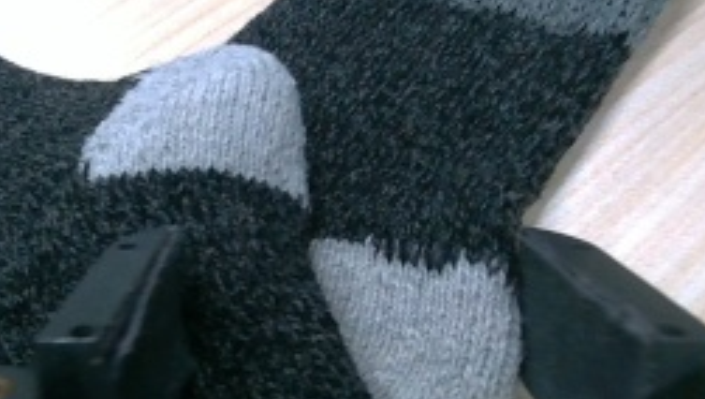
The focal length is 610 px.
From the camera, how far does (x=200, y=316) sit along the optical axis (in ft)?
0.285

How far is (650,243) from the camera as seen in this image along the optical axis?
0.124 meters

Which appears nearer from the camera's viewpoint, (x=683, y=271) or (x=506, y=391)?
(x=506, y=391)

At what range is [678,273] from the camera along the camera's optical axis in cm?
12.0

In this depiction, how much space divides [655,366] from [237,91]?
0.244 feet

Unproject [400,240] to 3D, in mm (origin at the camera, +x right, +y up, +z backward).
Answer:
(7, -7, -99)

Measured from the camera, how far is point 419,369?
8.9 cm

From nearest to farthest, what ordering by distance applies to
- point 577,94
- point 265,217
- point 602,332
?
point 602,332, point 265,217, point 577,94

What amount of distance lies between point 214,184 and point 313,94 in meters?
0.037

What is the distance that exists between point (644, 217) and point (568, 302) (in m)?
0.057

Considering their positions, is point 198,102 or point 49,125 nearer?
point 198,102

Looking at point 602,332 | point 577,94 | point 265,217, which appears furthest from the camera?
point 577,94

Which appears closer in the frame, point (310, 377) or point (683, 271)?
point (310, 377)

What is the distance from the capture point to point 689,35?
0.152 meters

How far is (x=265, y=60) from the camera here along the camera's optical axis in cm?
11.6

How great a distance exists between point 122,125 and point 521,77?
2.97 inches

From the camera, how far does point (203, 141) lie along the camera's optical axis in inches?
3.92

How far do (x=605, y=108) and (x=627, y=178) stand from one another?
0.062ft

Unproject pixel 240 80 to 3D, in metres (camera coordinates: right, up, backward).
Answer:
(-0.020, 0.021, -0.107)

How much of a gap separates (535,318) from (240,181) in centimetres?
4.9

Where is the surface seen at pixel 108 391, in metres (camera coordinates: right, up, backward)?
(-0.026, -0.020, -0.061)

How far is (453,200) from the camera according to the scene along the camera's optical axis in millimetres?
102

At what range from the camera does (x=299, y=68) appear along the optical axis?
0.132 metres
